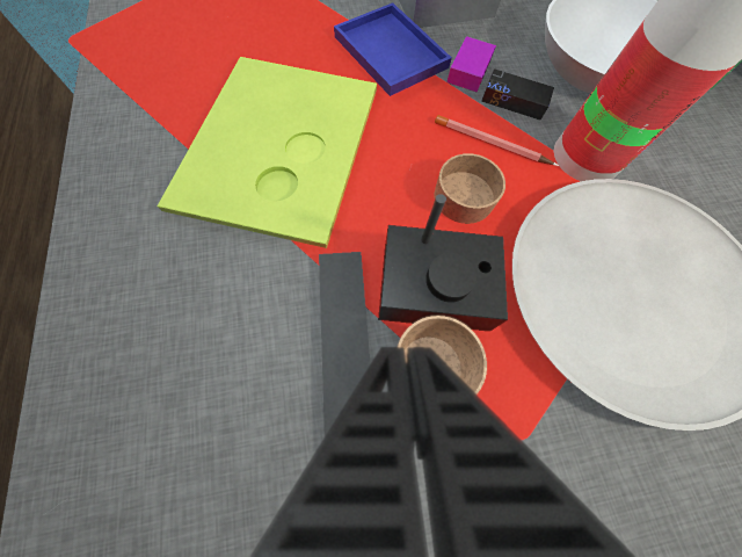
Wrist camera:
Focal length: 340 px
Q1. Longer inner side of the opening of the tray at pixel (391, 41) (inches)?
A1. Around 4.0 inches

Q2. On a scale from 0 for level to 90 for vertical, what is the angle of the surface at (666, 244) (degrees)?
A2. Around 0°

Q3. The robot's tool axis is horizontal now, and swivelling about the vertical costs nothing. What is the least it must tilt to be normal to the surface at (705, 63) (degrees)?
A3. Around 0°

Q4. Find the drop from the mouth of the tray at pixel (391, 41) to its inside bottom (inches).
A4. Around 0.3 inches

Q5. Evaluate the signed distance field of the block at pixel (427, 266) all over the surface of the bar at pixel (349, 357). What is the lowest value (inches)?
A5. Around 0.4 inches

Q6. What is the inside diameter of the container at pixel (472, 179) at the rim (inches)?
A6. Around 2.1 inches

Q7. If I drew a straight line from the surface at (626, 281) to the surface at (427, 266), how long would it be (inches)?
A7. Around 6.9 inches

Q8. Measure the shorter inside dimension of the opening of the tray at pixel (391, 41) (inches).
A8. Around 2.9 inches

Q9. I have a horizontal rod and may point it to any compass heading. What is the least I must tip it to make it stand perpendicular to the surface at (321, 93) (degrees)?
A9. Around 90°

